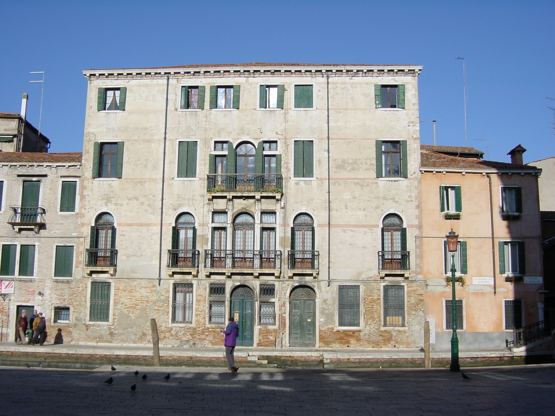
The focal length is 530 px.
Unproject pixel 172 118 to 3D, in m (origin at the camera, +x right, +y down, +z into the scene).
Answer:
(-5.48, -4.68, 27.80)

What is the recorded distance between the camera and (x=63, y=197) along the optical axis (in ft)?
92.1

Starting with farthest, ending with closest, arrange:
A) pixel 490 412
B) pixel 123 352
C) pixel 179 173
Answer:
1. pixel 179 173
2. pixel 123 352
3. pixel 490 412

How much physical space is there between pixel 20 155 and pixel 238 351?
53.3 ft

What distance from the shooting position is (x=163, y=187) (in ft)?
89.5

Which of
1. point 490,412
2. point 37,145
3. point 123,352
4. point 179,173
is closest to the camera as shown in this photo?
point 490,412

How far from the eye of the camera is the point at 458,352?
2131cm

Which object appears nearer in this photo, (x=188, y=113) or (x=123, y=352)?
(x=123, y=352)

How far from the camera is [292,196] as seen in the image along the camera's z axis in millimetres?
26875

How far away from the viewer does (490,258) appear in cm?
2683

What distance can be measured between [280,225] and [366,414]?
1499cm

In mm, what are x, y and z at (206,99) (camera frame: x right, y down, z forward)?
(-3748, -5713, 27859)

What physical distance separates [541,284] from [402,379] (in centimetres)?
1301

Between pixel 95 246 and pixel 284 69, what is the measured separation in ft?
43.9

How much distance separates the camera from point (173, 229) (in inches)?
1064

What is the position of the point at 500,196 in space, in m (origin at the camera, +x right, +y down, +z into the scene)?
(11.36, -0.60, 27.09)

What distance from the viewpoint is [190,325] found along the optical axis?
86.2 feet

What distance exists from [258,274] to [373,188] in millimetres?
7226

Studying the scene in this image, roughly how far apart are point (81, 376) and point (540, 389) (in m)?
14.1

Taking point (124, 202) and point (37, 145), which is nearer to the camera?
point (124, 202)

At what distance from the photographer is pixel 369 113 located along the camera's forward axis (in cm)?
2730

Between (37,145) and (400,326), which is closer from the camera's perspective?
(400,326)

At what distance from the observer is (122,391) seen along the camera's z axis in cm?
1451
